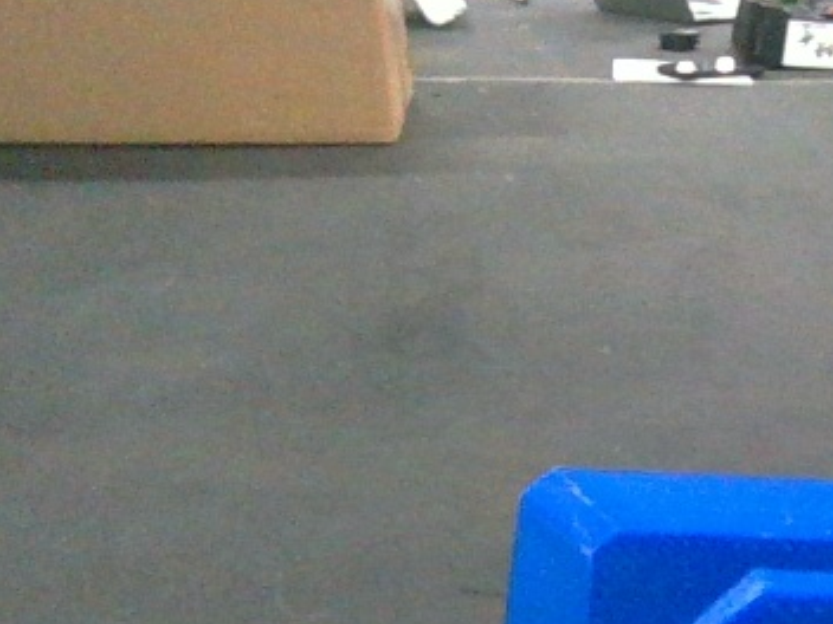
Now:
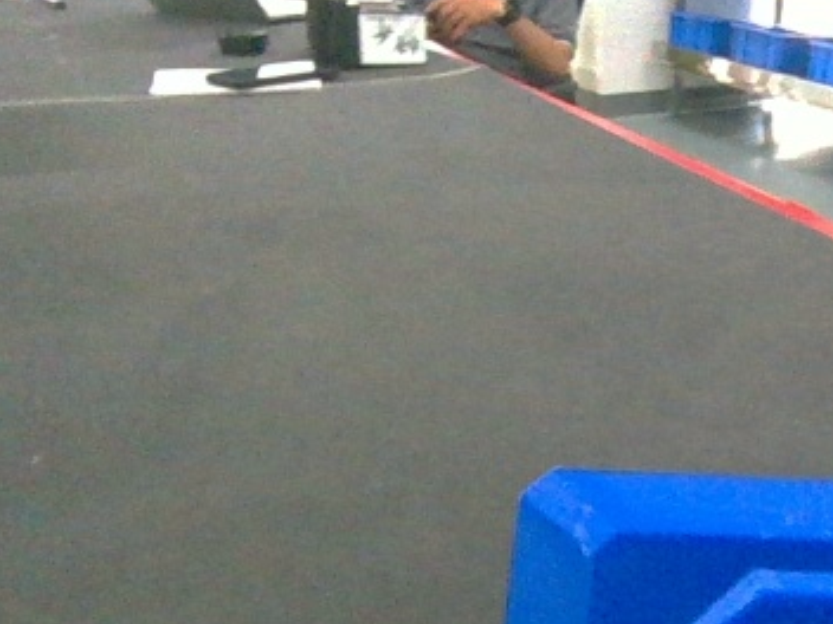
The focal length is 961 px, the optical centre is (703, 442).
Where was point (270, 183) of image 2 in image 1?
[728, 160]
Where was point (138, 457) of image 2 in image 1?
[678, 363]
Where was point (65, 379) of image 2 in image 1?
[607, 297]
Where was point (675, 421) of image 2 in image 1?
out of view
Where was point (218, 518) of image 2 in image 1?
[752, 420]
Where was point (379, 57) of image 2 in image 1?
[799, 60]
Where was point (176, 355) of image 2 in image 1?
[686, 291]
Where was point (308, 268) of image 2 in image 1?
[776, 234]
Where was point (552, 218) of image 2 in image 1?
out of view
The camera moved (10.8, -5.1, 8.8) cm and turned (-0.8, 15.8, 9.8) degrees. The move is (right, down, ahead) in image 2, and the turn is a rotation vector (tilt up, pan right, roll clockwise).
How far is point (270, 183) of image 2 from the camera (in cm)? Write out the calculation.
In image 1: (728, 160)
Lens distortion: small
With the camera's turn undone = (728, 160) rotated by (0.8, -15.8, -9.8) degrees = (406, 157)
Disparity in x = 406 - 270 = 136 px
Pixels from centre = 406 - 703 = -297 px
Depth = (focal length * move right - pixels from centre * move ahead) / disparity = (961 * 10.8 - (-297) * 8.8) / 136 = (10378.8 - (-2613.6)) / 136 = 12992.4 / 136 = 95.5 cm
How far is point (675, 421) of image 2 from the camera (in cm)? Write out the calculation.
In image 1: out of view, so can't triangulate
Depth: about 57.6 cm
